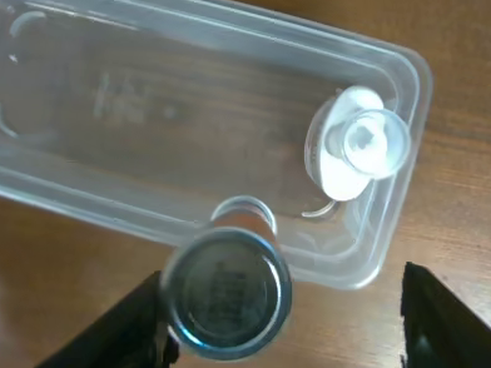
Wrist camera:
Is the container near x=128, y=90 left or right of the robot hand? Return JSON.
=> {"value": "left"}
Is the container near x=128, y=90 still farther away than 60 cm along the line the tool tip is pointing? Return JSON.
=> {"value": false}
